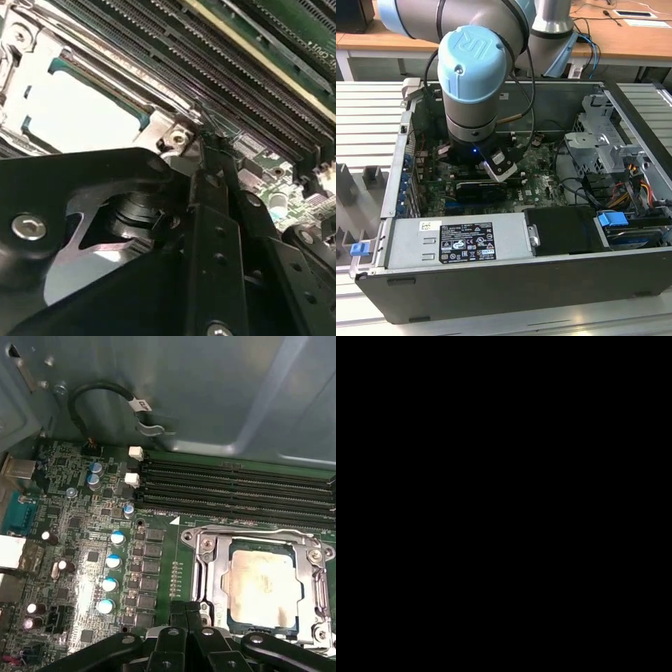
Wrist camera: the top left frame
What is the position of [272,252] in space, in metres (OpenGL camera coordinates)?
(0.025, -0.021, -0.090)

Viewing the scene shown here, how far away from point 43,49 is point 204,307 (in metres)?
0.110

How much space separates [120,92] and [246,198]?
0.207 feet

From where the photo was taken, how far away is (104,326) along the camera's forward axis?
0.064m

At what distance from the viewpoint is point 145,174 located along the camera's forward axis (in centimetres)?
11.1

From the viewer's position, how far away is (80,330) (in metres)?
0.061

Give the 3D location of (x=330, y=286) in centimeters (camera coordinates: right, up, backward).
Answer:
(4.3, -3.1, -9.6)

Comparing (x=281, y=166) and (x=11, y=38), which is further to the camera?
(x=281, y=166)

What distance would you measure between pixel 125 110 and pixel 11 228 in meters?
0.085

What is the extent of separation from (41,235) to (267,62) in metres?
0.065

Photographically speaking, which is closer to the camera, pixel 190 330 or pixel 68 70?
pixel 190 330

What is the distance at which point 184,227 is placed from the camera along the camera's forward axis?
0.317ft

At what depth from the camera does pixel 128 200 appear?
0.111 m

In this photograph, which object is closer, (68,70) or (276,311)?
(276,311)

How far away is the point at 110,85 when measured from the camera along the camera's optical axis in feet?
0.473

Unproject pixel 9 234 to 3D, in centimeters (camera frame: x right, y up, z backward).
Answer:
(-2.9, -1.2, -7.0)

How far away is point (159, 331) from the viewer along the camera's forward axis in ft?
0.219

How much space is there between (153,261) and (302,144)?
0.089 metres

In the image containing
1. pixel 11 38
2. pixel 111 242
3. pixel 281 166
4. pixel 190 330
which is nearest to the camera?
pixel 190 330

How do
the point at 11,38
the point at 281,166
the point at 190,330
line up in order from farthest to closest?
1. the point at 281,166
2. the point at 11,38
3. the point at 190,330

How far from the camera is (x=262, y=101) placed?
0.443 feet

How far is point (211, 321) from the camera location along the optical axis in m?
0.064

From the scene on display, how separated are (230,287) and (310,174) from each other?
0.275 ft
